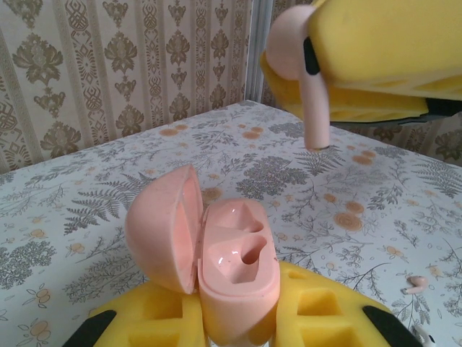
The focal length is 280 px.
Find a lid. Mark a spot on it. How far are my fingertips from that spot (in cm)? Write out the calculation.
Where the fingertips would meet: at (238, 277), depth ≈ 9.4 cm
Lid: at (162, 228), depth ≈ 6.2 cm
Ahead = object depth - fingertip depth = 6.2 - 9.4 = -3.2 cm
Right of the fingertips ≈ -1.7 cm
Down from the fingertips ≈ -2.2 cm
Straight-line distance = √(ahead² + right² + down²) = √((-3.2)² + (-1.7)² + (-2.2)²) = 4.2 cm
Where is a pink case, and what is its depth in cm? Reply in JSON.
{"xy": [234, 271], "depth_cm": 7.6}
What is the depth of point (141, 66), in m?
0.570
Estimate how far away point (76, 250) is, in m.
0.320
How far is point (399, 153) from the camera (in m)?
0.611
